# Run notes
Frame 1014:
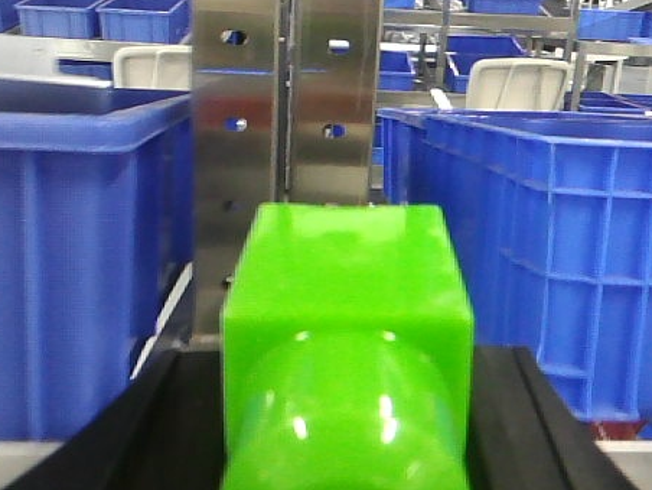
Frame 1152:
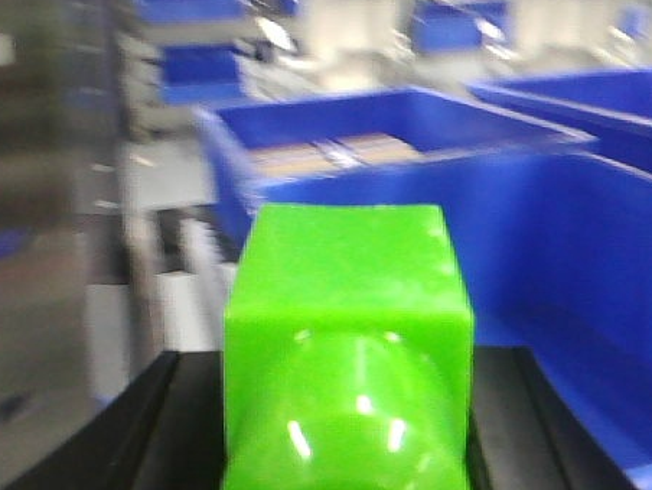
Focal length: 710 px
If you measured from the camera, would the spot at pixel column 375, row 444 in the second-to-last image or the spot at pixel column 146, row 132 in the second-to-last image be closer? The closer one is the spot at pixel column 375, row 444 in the second-to-last image.
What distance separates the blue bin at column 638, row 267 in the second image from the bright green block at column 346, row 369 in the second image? roughly 560 mm
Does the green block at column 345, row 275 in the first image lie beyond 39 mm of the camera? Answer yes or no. Yes
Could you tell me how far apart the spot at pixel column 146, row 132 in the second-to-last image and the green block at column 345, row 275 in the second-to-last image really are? roughly 291 mm
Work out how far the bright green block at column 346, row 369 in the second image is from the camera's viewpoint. The camera is 86 mm from the bright green block at column 346, row 369 in the second image.
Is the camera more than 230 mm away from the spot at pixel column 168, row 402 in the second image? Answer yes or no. No
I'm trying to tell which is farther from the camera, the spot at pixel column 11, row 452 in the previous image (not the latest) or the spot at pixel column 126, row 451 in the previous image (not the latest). The spot at pixel column 11, row 452 in the previous image (not the latest) lies farther out.
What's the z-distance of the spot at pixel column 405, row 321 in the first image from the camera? Somewhere near 87 mm.
